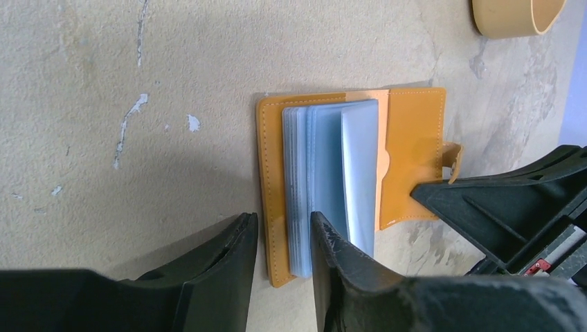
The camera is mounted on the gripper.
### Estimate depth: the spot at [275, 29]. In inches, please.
5.5 in

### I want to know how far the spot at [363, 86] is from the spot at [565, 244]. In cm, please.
16.5 cm

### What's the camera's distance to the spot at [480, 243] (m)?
0.217 m

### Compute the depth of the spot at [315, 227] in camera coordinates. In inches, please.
4.6 in

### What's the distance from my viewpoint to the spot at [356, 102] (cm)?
16.6 cm

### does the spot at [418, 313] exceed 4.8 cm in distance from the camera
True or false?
false

